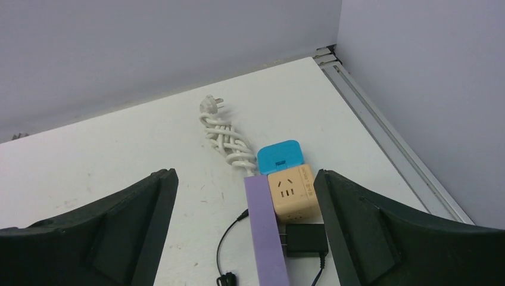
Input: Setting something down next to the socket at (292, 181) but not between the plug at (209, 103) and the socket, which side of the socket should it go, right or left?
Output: Right
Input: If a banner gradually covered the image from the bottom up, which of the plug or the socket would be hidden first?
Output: The socket
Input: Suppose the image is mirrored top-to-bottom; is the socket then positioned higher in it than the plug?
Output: Yes
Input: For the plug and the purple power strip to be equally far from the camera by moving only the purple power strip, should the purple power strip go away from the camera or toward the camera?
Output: Away from the camera
